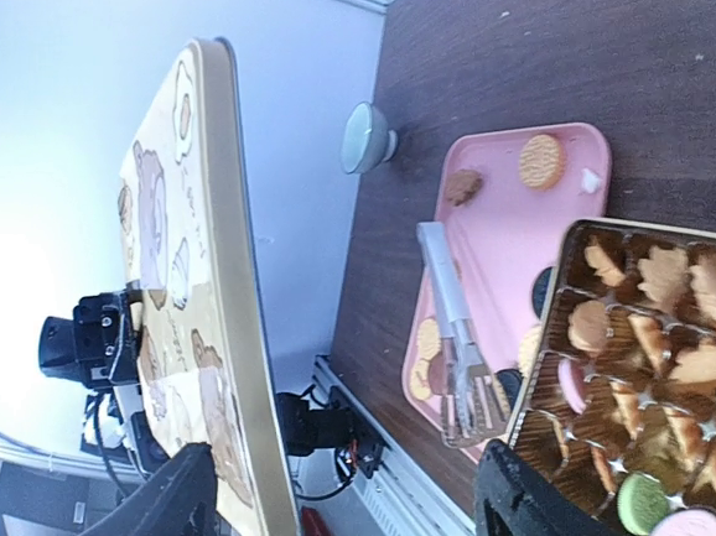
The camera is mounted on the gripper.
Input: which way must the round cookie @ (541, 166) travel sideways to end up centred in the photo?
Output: Left
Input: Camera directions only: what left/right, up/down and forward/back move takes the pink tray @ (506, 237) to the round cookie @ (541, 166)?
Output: Right by 16 mm, up by 59 mm, back by 47 mm
